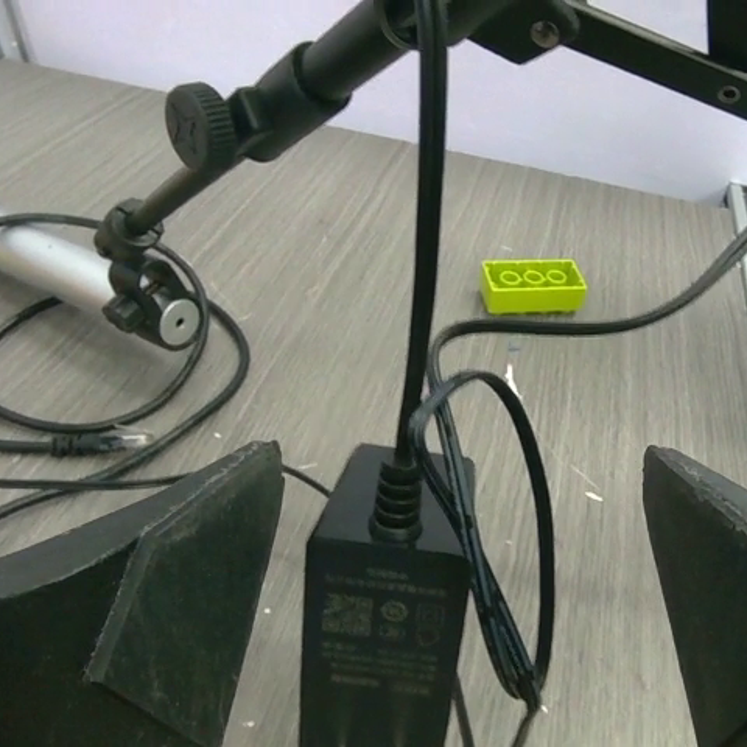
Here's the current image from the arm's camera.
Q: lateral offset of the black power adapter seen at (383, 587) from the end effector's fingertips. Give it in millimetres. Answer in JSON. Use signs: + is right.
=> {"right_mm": -15}
